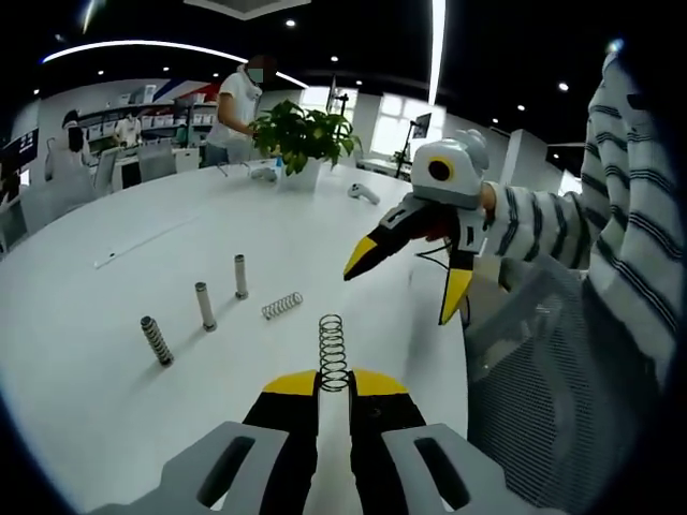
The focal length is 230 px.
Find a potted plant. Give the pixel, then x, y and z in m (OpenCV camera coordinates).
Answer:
(303,133), at (-0.115, -0.436, 0.640)

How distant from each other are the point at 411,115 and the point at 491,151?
214.3 cm

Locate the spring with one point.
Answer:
[334, 350]

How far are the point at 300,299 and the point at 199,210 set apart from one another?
0.405m

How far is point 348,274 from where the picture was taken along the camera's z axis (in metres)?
0.224

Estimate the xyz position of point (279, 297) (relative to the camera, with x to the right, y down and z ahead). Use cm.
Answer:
(-7.6, 3.9, 28.5)

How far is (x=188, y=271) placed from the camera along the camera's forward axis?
28.4 cm

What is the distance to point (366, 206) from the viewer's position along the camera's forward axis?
0.754 m

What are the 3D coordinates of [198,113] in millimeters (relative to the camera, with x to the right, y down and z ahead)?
(-3352, -3690, 3703)

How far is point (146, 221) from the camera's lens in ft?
1.284

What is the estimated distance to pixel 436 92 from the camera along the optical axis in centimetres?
367.9

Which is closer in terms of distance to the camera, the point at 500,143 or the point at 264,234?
the point at 264,234

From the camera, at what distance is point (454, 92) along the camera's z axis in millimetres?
3380

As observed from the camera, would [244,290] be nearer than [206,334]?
No

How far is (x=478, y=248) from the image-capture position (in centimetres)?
18.2

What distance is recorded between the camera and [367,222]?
604 mm

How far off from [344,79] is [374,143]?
6.281ft

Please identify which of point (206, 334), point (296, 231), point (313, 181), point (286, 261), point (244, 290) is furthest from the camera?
point (313, 181)

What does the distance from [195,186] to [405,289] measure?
78.1cm
